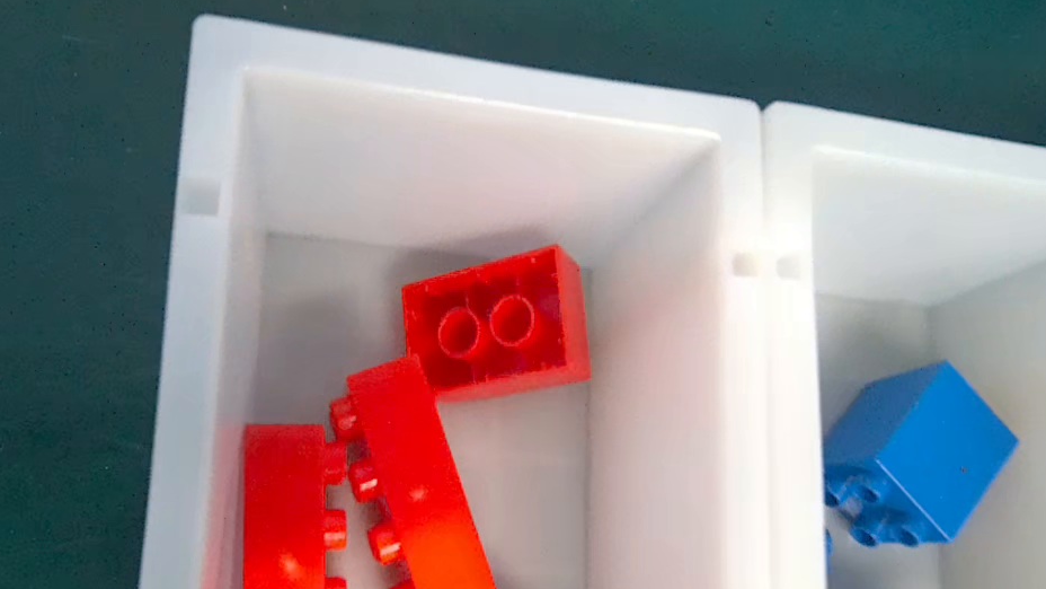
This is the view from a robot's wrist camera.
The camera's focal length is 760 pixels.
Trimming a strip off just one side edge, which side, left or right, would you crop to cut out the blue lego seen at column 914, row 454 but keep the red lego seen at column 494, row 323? right
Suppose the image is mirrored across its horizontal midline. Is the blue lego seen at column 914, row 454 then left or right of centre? right
